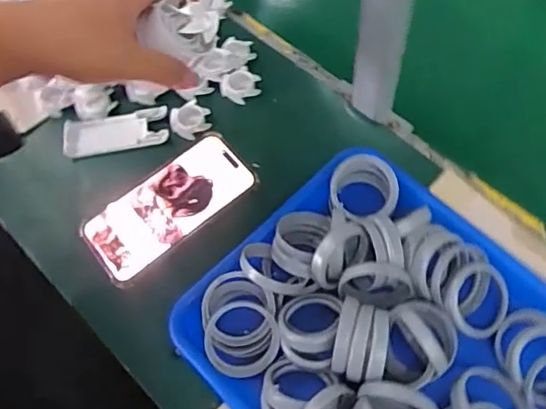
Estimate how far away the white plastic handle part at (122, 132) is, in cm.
59.8
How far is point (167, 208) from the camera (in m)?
0.534
